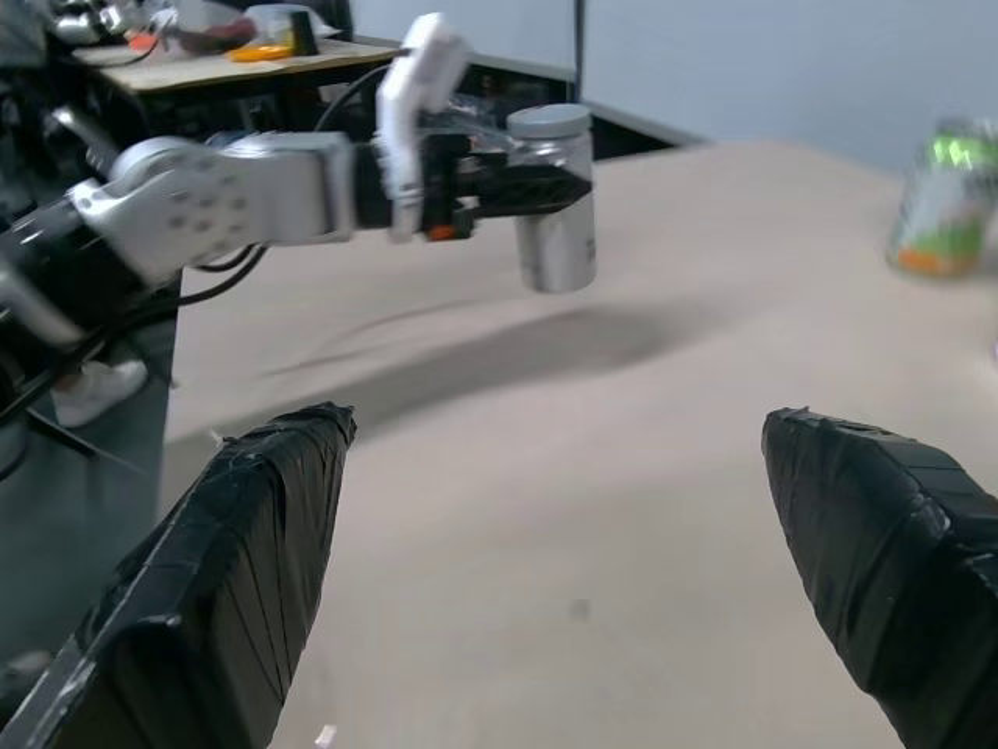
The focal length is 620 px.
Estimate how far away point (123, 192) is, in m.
0.281
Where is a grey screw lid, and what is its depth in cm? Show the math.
Location: (555, 120)
Endpoints: (507, 121), (590, 121)
Size in the image = 590 - 507 = 83 px
Actual size ≈ 4.9 cm
Depth = focal length × actual size / size in the image = 620 × 4.9 / 83 = 36.6 cm
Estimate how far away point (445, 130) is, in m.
0.339
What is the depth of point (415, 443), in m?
0.350
